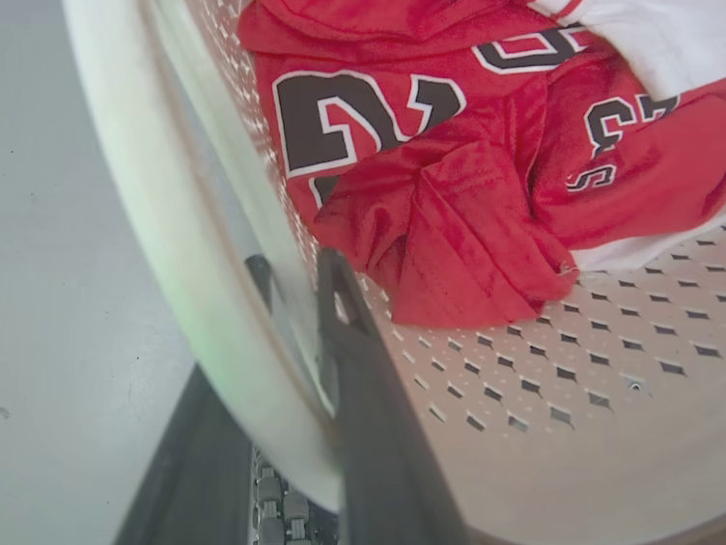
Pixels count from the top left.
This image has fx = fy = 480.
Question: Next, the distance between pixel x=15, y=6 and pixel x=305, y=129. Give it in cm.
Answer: Approximately 40.2 cm.

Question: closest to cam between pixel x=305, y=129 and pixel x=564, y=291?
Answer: Pixel x=305, y=129.

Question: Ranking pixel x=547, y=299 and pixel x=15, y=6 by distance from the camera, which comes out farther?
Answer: Pixel x=15, y=6.

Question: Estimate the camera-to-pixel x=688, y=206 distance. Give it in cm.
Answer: Approximately 23.5 cm.

